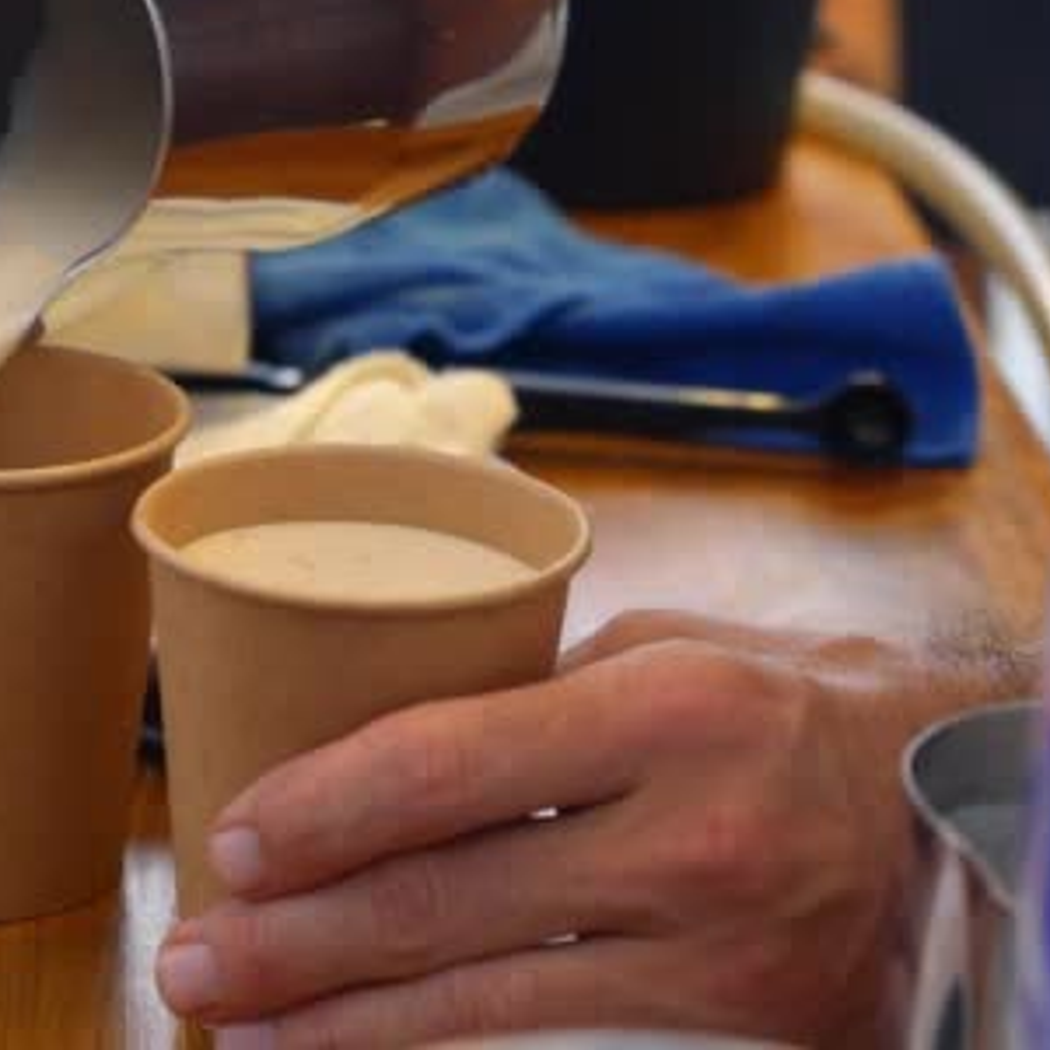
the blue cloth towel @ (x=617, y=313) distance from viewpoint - 113.1 cm
